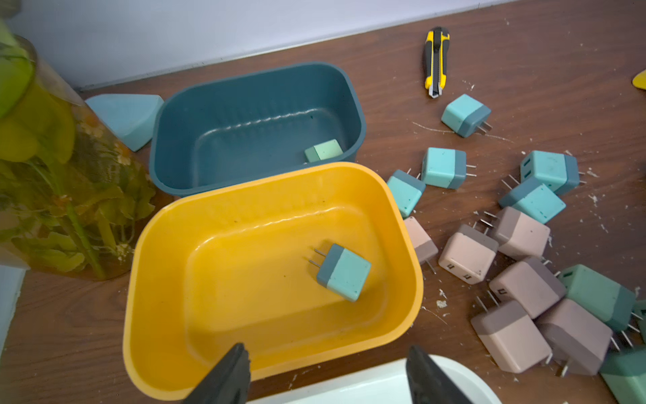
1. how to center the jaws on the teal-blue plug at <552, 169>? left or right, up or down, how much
Right by 27.0 centimetres, up by 1.8 centimetres
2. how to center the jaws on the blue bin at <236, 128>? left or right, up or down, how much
Left by 13.5 centimetres, up by 4.7 centimetres
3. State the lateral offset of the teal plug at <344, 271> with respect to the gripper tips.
Right by 2.1 centimetres
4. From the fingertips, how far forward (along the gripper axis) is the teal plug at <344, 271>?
11.6 centimetres
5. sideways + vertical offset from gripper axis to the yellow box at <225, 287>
Left by 10.8 centimetres, down by 8.7 centimetres
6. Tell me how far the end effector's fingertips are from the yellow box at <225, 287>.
19.1 centimetres
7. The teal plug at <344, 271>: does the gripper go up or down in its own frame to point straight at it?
Down
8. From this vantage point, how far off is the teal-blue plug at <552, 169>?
26.5 centimetres
